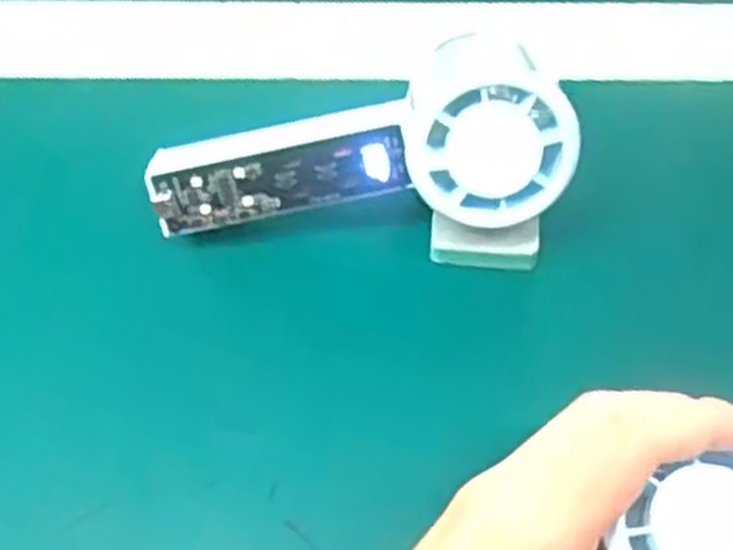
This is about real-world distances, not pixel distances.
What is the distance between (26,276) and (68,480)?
83 millimetres

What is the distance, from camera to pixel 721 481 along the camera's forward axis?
10.94 inches

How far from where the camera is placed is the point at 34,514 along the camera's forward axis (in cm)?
34.9

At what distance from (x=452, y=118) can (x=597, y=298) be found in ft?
0.29

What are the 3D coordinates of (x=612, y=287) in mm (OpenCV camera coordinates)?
(91, 5, 366)

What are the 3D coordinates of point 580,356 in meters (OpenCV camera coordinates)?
(0.078, 0.030, 0.363)

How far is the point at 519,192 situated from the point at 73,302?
0.575 ft

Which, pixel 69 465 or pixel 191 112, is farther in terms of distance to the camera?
pixel 191 112

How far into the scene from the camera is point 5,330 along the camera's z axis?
0.38m

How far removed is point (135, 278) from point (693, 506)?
0.22 metres

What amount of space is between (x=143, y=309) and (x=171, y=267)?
0.064 feet

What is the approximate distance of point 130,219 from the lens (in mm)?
392

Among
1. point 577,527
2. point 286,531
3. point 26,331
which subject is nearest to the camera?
point 577,527

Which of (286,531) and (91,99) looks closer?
(286,531)

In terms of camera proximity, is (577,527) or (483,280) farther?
(483,280)

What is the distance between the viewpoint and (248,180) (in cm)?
35.8

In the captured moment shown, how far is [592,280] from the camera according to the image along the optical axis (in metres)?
0.37

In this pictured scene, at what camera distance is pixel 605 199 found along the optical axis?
36.9 centimetres

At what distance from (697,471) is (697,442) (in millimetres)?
20

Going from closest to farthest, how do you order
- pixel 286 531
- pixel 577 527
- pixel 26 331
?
pixel 577 527 < pixel 286 531 < pixel 26 331

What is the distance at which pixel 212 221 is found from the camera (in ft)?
1.20

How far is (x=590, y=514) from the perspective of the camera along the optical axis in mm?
260

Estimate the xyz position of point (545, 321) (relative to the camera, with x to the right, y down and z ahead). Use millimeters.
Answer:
(66, 17, 366)
